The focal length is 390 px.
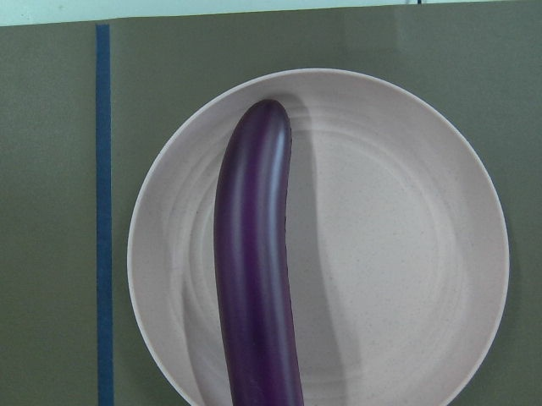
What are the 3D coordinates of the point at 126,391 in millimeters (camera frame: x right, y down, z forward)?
(-93, 120, 252)

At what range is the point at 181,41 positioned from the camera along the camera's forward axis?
28.3cm

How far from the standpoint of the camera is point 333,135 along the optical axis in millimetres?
270

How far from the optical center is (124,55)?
281 mm

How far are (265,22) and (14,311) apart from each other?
0.860ft

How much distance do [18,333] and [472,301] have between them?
0.293 metres

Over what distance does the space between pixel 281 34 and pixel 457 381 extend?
0.839ft

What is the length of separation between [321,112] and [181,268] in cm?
13.9

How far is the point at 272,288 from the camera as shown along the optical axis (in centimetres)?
21.8

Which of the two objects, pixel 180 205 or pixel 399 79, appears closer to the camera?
pixel 180 205

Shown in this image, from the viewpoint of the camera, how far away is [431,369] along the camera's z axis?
0.244 meters

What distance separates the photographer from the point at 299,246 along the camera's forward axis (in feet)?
0.858

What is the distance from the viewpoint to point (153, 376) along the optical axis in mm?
254

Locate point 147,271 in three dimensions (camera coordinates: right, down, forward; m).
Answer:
(-0.076, 0.040, 0.242)

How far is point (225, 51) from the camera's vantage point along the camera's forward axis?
28.2 centimetres

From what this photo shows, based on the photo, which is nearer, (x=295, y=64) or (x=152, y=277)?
(x=152, y=277)

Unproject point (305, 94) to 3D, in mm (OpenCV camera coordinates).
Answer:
(22, -73, 259)

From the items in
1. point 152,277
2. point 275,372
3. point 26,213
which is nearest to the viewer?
point 275,372

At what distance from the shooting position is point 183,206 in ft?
0.839

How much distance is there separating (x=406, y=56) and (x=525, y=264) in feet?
0.545

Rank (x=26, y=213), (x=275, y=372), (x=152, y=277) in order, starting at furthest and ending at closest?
(x=26, y=213) > (x=152, y=277) > (x=275, y=372)

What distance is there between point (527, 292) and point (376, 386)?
0.120 m

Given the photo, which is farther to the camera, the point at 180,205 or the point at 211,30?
the point at 211,30
